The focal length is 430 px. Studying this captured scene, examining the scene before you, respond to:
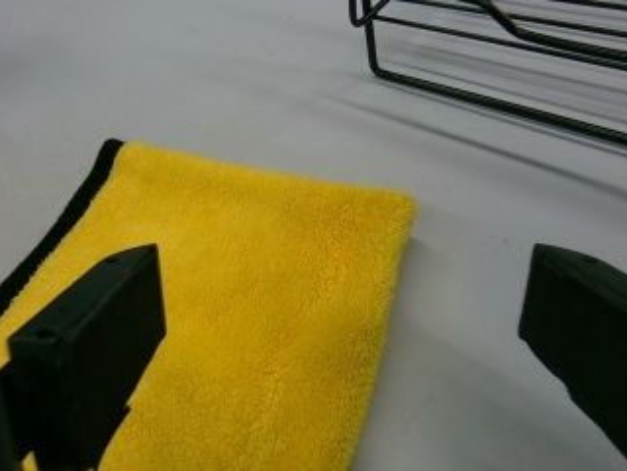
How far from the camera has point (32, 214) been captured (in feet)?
0.708

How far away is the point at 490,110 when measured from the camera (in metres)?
0.198

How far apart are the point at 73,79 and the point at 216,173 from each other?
0.189m

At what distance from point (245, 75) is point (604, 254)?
0.203 m

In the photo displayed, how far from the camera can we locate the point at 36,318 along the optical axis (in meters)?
0.065

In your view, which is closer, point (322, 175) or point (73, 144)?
point (322, 175)

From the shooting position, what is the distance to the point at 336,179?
0.191m

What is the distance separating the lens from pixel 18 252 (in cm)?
20.2

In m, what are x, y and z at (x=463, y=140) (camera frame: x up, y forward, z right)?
(0.042, 0.191, 0.067)

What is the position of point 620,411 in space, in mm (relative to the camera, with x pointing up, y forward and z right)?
(-29, 71, 50)

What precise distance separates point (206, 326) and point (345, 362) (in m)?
0.050

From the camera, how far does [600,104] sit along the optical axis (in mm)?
187

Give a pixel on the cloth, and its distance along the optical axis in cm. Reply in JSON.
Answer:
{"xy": [263, 295], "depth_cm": 15.2}

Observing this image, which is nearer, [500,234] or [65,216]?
[500,234]

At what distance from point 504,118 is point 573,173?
0.133 ft

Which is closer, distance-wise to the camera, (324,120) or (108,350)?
(108,350)

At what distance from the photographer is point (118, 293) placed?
0.244ft

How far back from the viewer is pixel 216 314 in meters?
0.151
